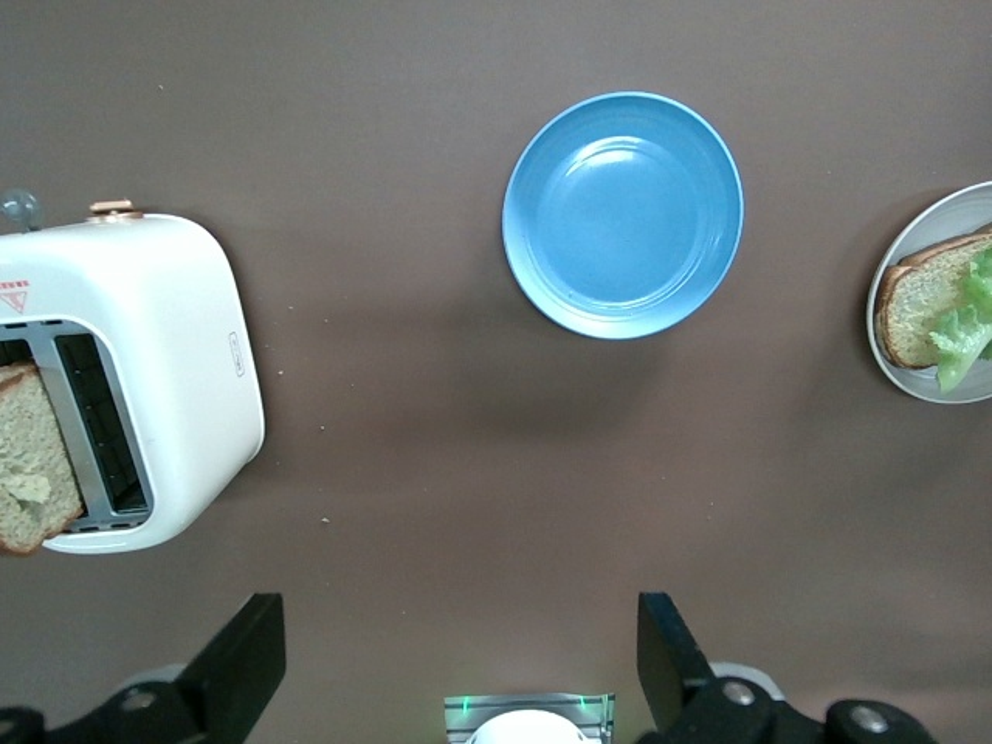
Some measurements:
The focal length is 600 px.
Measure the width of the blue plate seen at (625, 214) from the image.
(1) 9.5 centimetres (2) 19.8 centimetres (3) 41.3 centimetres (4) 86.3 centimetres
(2) 19.8 centimetres

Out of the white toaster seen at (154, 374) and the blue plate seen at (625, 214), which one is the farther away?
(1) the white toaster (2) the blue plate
(2) the blue plate

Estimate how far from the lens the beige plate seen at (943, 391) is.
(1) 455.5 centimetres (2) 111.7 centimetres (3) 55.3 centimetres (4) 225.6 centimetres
(3) 55.3 centimetres

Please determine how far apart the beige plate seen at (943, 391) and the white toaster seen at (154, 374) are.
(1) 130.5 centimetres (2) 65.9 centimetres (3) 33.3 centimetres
(2) 65.9 centimetres

